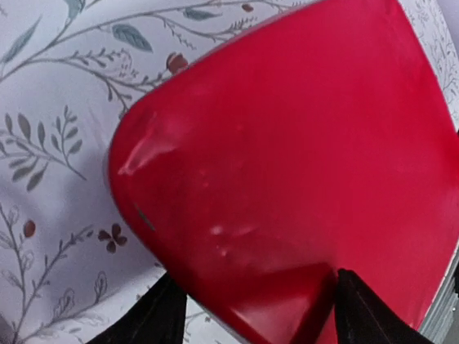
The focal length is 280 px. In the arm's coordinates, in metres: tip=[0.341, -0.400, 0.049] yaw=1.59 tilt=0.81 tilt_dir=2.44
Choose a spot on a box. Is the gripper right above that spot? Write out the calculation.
Box: pixel (294, 157)
Spot straight below the gripper: (259, 284)
Offset right in the image ≈ 0.002 m
Offset up in the image ≈ 0.046 m
Image right, in the arm's axes = (cos(yaw), sin(yaw)) = (cos(1.59), sin(1.59)) = (-0.019, 1.000)
Image up, in the arm's axes = (-sin(yaw), cos(yaw)) = (-1.000, -0.019)
Move = offset right × image right + offset up × image up = 0.002 × (-0.019, 1.000) + 0.046 × (-1.000, -0.019) = (-0.046, 0.001) m
Target = tip + move = (0.341, -0.400) + (-0.046, 0.001) = (0.295, -0.399) m
Distance to move = √((-0.046)² + 0.001²) = 0.046 m
Lined up (within 0.02 m)? 0.046 ≥ 0.02, so no
